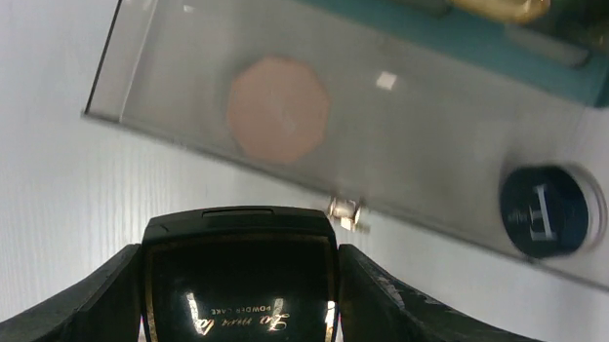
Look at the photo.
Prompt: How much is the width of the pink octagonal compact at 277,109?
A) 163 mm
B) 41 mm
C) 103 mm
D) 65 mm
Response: D) 65 mm

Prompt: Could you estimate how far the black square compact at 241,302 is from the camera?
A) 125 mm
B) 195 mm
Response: A) 125 mm

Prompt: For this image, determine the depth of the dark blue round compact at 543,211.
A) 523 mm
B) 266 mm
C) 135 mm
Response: B) 266 mm

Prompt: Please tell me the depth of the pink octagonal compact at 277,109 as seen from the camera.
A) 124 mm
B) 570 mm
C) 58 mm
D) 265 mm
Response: D) 265 mm

